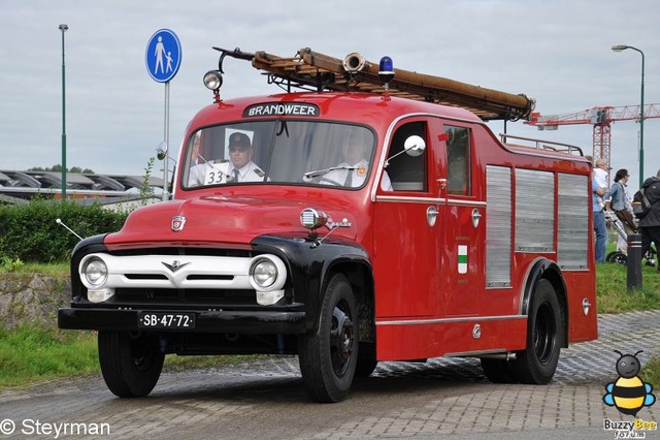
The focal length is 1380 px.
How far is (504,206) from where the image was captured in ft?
42.1

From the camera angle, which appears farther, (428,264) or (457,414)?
(428,264)

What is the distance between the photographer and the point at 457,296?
11797 mm

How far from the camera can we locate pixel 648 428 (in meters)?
8.94

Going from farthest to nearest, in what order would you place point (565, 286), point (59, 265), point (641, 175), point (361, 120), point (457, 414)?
point (641, 175), point (59, 265), point (565, 286), point (361, 120), point (457, 414)

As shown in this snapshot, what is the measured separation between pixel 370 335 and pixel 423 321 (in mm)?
658

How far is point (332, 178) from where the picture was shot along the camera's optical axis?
11000 mm

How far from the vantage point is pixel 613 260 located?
28328 mm

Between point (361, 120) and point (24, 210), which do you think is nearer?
point (361, 120)

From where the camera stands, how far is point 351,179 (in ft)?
36.0

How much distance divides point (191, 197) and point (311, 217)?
5.84ft

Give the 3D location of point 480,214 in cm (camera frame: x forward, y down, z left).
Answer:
(1234, -5, -134)

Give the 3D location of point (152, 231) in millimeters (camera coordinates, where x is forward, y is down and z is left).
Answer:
(9906, 85, 1279)

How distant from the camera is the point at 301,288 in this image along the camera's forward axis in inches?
375

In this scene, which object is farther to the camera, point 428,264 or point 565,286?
point 565,286

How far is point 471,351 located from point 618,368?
9.49ft

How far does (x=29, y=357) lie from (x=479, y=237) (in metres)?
4.71

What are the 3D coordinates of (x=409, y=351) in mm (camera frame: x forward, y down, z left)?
(10891, 1039, -632)

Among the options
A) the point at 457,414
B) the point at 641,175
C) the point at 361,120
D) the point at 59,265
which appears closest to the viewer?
the point at 457,414

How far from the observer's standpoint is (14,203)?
17.6 metres

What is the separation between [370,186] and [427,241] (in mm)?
766

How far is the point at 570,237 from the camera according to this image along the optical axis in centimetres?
1412

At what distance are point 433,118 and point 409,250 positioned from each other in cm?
138
